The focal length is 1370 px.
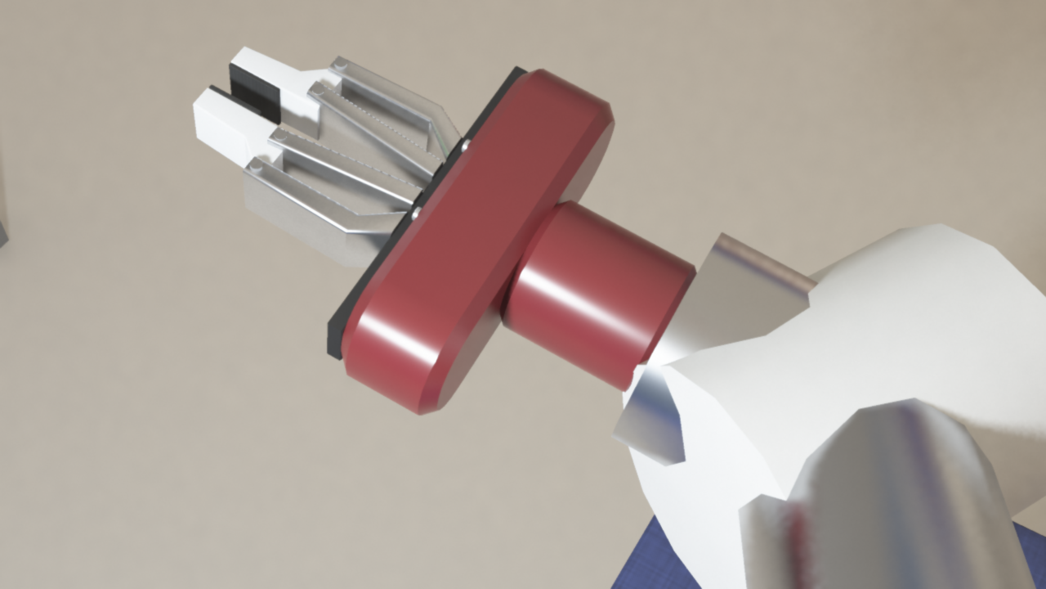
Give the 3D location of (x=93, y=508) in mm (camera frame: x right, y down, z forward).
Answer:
(-463, 230, 1472)

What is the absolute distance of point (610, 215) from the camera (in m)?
1.738

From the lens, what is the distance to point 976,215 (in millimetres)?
1753

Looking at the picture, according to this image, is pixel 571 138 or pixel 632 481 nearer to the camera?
pixel 571 138

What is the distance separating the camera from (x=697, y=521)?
1.526 ft

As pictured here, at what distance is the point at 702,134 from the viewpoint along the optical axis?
5.995 feet

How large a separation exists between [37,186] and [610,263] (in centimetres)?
144.6

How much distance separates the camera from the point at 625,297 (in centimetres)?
45.4

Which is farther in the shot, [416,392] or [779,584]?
[416,392]

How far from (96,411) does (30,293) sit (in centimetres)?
19.8

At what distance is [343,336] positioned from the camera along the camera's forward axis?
0.450 m

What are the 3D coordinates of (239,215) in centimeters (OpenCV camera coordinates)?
(-35.7, -10.0, 172.3)

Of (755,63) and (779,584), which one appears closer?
(779,584)

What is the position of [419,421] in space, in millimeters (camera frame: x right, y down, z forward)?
(-117, 144, 1548)

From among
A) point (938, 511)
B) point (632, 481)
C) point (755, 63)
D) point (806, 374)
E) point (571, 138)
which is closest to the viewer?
point (938, 511)

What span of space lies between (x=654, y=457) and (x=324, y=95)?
0.174m

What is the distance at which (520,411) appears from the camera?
1.559m

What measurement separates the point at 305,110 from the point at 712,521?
0.205m

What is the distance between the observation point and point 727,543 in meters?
0.451

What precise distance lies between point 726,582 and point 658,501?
0.131ft

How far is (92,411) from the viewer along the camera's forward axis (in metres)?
1.545

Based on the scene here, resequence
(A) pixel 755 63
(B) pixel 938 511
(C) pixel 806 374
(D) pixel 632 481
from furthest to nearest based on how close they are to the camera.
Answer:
1. (A) pixel 755 63
2. (D) pixel 632 481
3. (C) pixel 806 374
4. (B) pixel 938 511

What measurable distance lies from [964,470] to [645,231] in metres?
1.333
